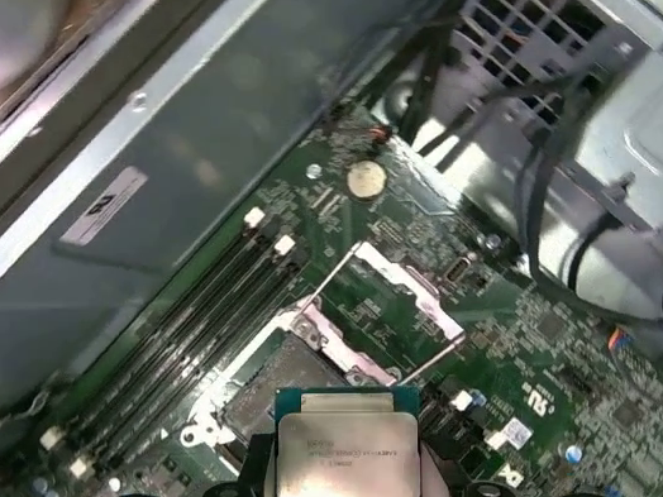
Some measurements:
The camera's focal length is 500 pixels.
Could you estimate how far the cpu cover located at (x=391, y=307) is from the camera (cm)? 26.2 cm.
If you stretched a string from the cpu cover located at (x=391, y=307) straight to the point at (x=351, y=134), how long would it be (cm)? 9.5 cm.
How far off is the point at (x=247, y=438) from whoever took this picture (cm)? 25.0 cm.
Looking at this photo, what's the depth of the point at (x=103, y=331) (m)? 0.251 m.
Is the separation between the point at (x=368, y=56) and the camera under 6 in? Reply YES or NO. NO.
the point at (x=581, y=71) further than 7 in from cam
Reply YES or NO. YES.
